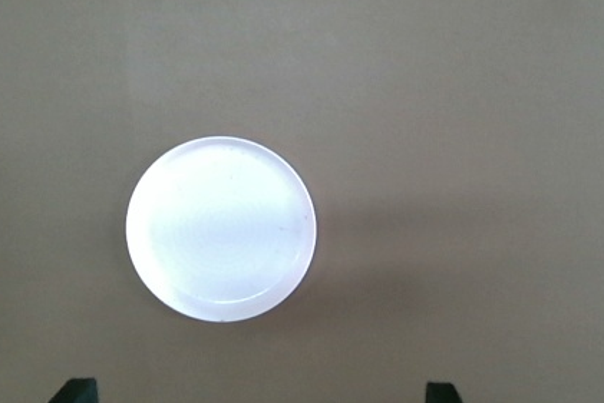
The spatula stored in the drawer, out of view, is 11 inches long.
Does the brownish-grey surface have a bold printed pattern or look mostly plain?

It looks mostly plain, with no bold printed pattern.

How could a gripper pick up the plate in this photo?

It could close its jaws gently on the raised rim and keep the plate level while lifting.

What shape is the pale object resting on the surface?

It is round.

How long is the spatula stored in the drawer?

The spatula is 11 inches long.

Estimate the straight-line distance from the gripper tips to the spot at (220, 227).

Approximately 15.8 in.

